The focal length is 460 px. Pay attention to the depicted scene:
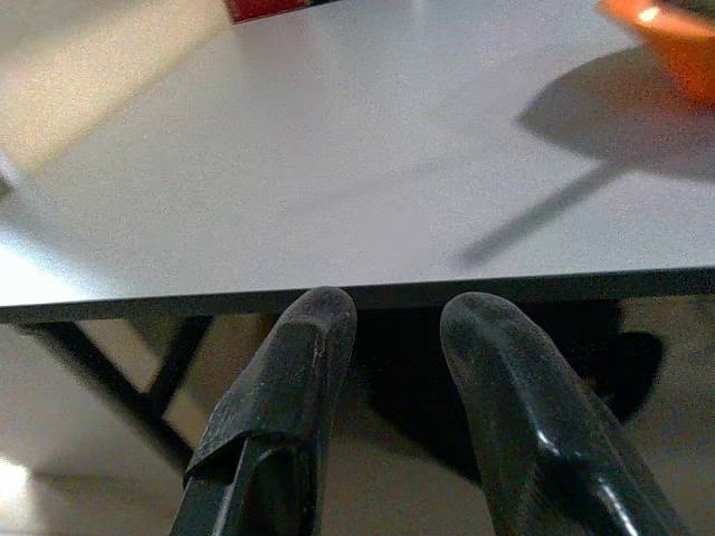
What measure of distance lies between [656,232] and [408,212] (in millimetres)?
114

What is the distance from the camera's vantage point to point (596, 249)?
0.633ft

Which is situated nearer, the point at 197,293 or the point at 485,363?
the point at 485,363

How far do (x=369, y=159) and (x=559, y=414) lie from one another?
25.1 cm

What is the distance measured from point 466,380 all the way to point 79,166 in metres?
0.43

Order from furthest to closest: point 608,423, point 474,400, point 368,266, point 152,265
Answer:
point 152,265 > point 368,266 > point 474,400 > point 608,423

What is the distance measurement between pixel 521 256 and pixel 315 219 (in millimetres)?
114

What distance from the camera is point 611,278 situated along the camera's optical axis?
0.18 metres

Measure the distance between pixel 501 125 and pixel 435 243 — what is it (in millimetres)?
121

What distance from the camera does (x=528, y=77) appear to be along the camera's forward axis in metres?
0.33

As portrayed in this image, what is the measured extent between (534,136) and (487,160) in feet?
0.12

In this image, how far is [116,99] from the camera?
21.94 inches

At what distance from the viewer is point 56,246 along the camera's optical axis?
0.980ft

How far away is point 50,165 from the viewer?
0.42m

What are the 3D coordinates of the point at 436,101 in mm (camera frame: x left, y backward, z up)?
(-56, -339, 125)

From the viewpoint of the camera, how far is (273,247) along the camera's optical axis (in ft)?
0.80

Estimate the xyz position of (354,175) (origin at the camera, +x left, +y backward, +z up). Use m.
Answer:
(0.005, -0.281, 0.056)

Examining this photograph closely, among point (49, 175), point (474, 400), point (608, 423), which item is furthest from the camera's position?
point (49, 175)

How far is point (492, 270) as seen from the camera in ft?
0.65

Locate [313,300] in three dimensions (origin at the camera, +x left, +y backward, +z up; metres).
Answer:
(0.010, -0.089, -0.007)

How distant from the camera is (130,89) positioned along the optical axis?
584 mm

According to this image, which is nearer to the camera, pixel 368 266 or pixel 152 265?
pixel 368 266

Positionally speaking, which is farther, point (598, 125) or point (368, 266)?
point (598, 125)
